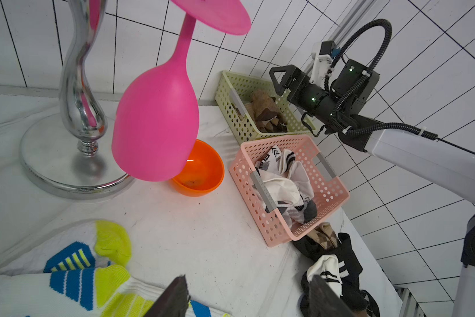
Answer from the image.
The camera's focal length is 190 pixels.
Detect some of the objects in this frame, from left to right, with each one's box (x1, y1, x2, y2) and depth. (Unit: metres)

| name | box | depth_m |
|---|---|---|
| silver metal stand | [20, 0, 133, 199] | 0.282 |
| pink wine glass | [112, 0, 251, 181] | 0.169 |
| orange bowl | [170, 139, 225, 197] | 0.392 |
| green plastic basket | [215, 71, 310, 144] | 0.495 |
| pink plastic basket | [229, 135, 349, 247] | 0.564 |

